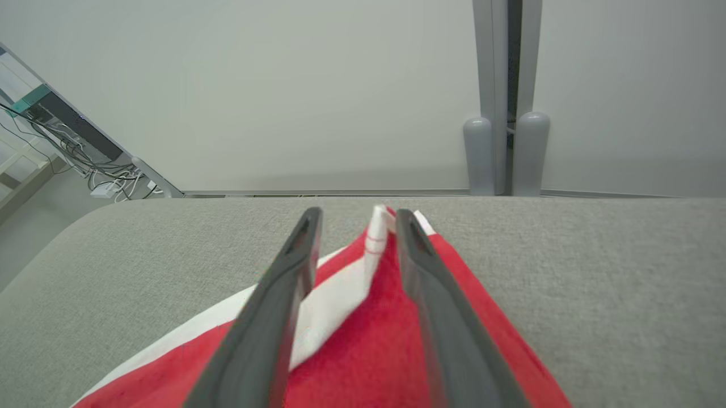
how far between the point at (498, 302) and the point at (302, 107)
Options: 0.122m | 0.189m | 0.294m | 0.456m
0.456m
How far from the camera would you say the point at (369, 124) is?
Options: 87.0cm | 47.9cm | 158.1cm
47.9cm
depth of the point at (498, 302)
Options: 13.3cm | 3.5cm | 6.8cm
13.3cm
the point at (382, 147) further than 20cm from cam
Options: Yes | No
Yes
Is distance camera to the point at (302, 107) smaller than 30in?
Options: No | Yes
Yes
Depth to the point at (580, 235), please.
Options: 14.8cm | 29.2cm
14.8cm
